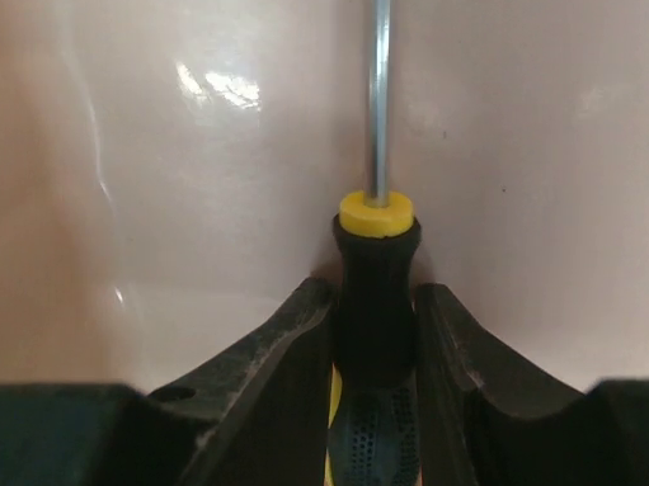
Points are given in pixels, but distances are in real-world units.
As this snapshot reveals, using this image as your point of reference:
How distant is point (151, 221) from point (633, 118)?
114mm

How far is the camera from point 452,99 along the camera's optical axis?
4.53 inches

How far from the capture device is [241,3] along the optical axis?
109 mm

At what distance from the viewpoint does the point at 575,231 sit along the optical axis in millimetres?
130

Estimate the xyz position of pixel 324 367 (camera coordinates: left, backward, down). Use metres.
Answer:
(0.000, -0.120, 0.027)

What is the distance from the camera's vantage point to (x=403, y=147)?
12.2 cm

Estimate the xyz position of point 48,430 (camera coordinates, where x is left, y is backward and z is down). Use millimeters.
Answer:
(16, -35, 11)

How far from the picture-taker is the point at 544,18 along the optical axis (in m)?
0.105

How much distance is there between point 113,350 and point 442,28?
0.116 metres

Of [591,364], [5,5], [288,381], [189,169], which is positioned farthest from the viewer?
[591,364]

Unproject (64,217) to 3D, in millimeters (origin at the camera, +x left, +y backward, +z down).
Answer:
(58, -130, -6)

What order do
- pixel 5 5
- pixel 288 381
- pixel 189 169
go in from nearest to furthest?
1. pixel 288 381
2. pixel 5 5
3. pixel 189 169

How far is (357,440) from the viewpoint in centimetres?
13.6

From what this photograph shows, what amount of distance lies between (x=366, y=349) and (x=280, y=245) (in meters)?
0.033

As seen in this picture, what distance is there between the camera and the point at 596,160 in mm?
120

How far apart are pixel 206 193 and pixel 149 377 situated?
0.063m

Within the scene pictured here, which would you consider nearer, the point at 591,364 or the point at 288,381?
the point at 288,381

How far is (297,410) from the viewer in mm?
91

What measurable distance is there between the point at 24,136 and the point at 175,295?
0.051 m

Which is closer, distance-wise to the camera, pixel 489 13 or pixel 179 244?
pixel 489 13

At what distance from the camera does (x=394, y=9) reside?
4.20 inches

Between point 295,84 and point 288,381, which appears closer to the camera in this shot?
point 288,381
